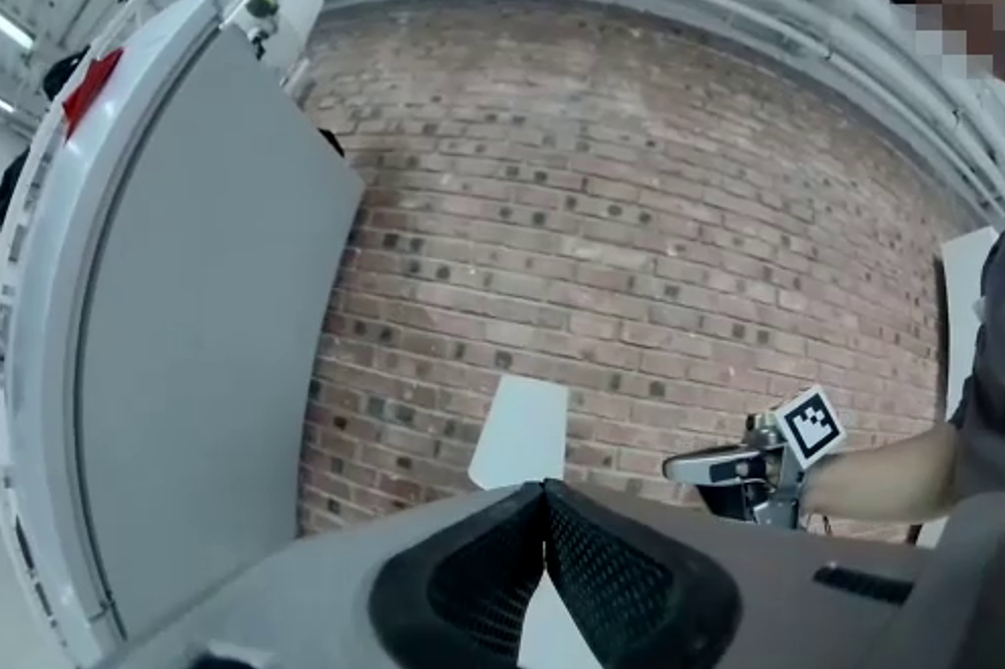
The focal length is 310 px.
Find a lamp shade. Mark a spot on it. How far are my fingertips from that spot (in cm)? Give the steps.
Where the fingertips would meet: at (549, 471), depth ~ 11.0 cm
Lamp shade: at (521, 432), depth ~ 44.3 cm
Forward = object depth - fingertip depth = 44.3 - 11.0 = 33.3 cm
Right of the fingertips ~ -1.9 cm
Down from the fingertips ~ 9.9 cm
Total distance = sqrt(forward**2 + right**2 + down**2) = sqrt(33.3**2 + (-1.9)**2 + 9.9**2) = 34.8 cm
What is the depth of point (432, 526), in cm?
7.4
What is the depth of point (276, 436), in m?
0.521
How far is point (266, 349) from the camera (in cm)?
47.2
